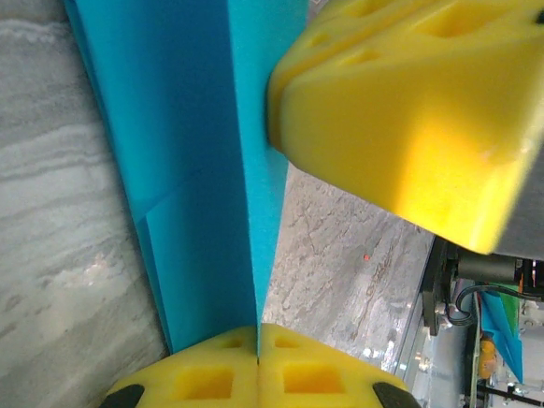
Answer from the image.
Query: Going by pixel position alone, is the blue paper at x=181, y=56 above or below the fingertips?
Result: above
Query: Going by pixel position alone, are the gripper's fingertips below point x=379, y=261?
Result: yes
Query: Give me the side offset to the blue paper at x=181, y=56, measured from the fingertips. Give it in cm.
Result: 1.2 left
